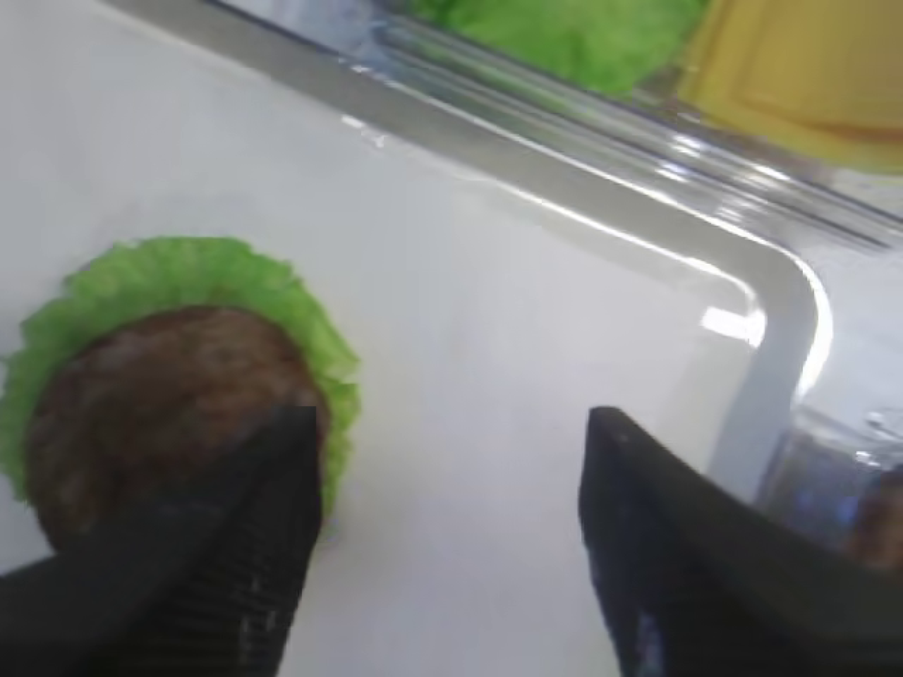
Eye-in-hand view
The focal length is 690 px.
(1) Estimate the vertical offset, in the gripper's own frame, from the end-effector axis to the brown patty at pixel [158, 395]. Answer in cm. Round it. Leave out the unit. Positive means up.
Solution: -3
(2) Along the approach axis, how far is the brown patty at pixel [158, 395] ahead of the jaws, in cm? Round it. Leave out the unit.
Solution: 8
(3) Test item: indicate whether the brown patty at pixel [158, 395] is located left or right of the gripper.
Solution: left
